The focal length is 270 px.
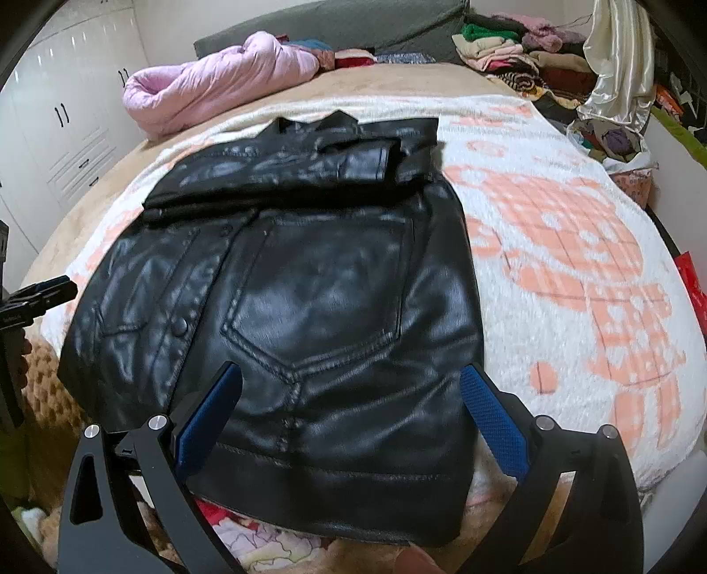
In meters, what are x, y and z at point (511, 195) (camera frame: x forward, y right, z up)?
(0.251, 0.178, 0.105)

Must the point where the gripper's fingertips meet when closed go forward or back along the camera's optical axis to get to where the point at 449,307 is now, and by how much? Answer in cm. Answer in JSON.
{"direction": "forward", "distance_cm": 3.0}

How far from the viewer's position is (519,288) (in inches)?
7.12

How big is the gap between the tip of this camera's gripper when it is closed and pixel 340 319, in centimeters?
5.1

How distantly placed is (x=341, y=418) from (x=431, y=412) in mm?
49

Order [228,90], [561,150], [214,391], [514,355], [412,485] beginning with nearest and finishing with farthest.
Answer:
[214,391]
[412,485]
[514,355]
[561,150]
[228,90]

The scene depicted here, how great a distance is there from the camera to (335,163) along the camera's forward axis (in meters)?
0.26

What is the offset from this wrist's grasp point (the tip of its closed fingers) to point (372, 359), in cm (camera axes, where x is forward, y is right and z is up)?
(2.5, 1.1, -0.4)

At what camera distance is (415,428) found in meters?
0.13

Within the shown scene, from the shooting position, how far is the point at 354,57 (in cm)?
123.9

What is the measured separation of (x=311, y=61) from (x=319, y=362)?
4.993 ft

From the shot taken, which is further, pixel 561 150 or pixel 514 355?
pixel 561 150

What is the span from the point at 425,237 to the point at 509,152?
27.9 centimetres

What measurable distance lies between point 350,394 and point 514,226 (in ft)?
0.69

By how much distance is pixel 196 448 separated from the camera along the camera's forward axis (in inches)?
2.53

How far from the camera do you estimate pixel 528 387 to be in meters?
0.14

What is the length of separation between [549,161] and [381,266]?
1.172ft

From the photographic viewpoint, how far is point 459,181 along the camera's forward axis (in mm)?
280

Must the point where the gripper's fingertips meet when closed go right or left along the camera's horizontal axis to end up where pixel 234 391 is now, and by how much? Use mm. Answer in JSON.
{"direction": "left", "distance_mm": 51}

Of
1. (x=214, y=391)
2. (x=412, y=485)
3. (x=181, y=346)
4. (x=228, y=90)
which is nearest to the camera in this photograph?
(x=214, y=391)

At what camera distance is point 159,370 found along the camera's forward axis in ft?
0.56

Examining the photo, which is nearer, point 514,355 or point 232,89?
point 514,355

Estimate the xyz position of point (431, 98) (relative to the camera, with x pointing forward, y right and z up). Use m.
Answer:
(0.569, 0.214, 0.513)

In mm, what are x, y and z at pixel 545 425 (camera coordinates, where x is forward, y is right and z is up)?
(60, 60, -42)

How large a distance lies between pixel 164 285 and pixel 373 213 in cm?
21.9

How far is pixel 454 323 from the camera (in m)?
0.15

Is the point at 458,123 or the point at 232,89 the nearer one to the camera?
the point at 458,123
